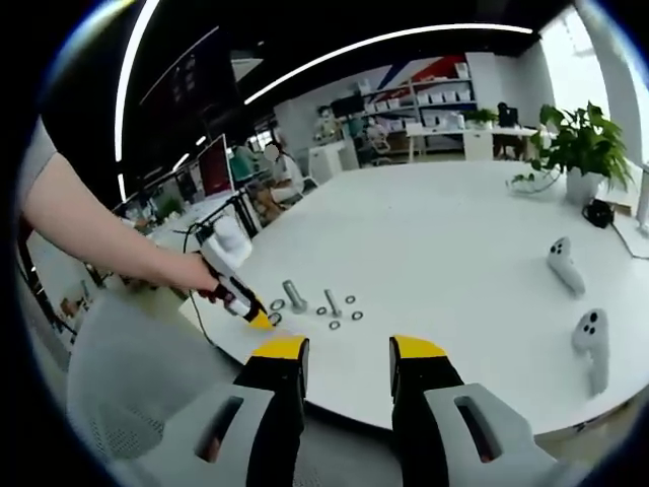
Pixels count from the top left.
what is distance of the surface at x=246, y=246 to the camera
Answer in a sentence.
The distance between the camera and the surface at x=246, y=246 comes out to 31.2 cm.
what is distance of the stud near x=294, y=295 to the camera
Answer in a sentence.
The distance between the camera and the stud near x=294, y=295 comes out to 37.8 cm.
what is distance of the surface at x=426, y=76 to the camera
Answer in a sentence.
The distance between the camera and the surface at x=426, y=76 comes out to 375.4 cm.
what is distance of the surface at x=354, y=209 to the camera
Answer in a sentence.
The distance between the camera and the surface at x=354, y=209 comes out to 75.1 cm.
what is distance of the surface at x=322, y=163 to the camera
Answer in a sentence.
The distance between the camera and the surface at x=322, y=163 comes out to 360.4 cm.
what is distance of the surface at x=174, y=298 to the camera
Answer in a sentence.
The distance between the camera and the surface at x=174, y=298 comes out to 209.8 cm.
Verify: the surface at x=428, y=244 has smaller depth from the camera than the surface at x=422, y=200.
Yes
